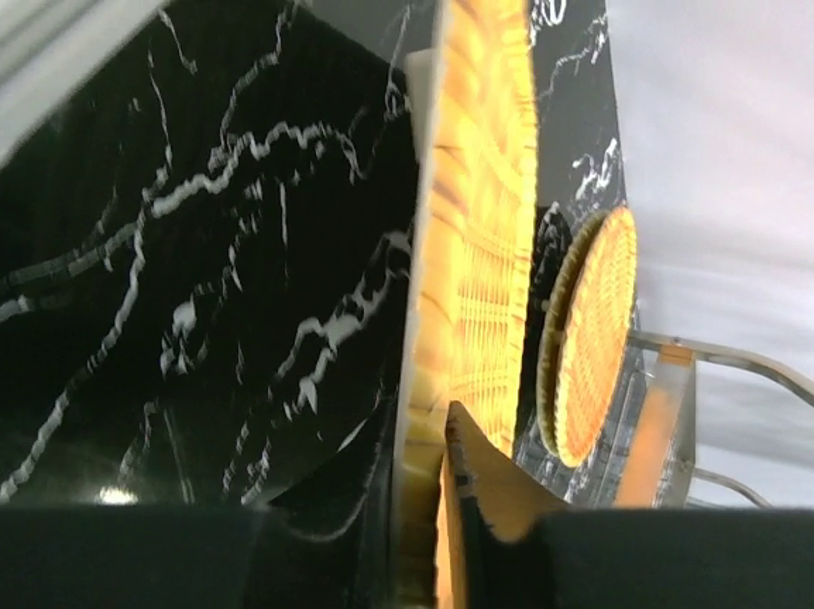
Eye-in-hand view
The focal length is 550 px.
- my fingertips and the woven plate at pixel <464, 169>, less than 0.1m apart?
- yep
